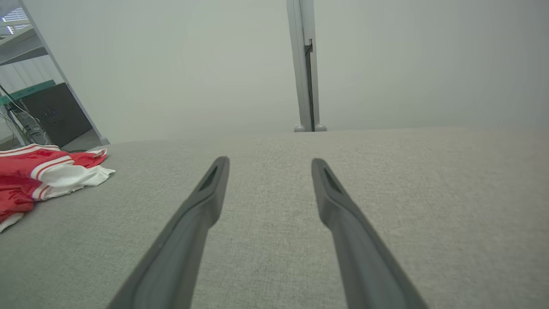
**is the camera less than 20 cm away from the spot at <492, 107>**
no

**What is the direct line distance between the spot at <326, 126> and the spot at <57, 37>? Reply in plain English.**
The distance from the spot at <326, 126> to the spot at <57, 37> is 108.0 cm.

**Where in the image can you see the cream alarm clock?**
I don't see the cream alarm clock anywhere in the frame.

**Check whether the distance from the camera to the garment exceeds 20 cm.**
yes

